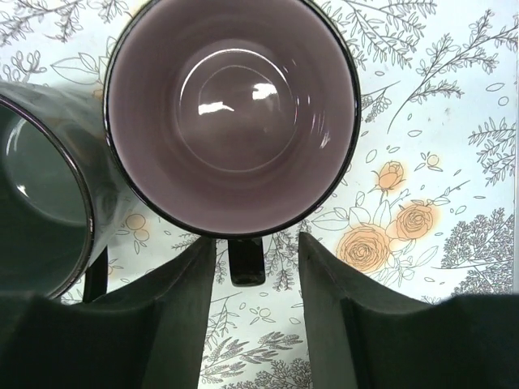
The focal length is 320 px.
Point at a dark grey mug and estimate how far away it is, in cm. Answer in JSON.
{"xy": [66, 198], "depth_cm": 19.3}
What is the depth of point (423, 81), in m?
0.193
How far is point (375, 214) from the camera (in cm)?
21.8
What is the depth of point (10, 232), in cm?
16.9
